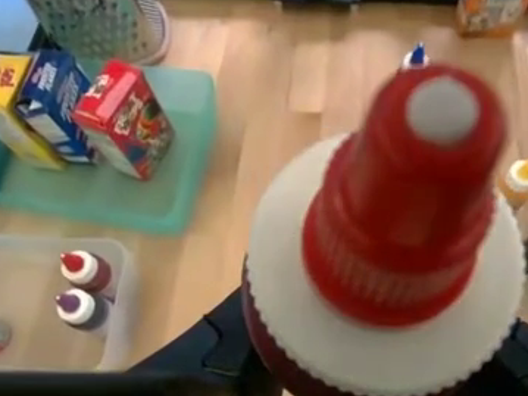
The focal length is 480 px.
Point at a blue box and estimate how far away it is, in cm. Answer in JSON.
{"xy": [55, 87], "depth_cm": 47.6}
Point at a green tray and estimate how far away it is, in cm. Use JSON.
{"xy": [87, 193], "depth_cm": 55.9}
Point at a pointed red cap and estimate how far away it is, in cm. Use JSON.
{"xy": [434, 142], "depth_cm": 4.1}
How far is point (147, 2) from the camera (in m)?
0.602
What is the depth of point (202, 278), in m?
0.512
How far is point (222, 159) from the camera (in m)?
0.573
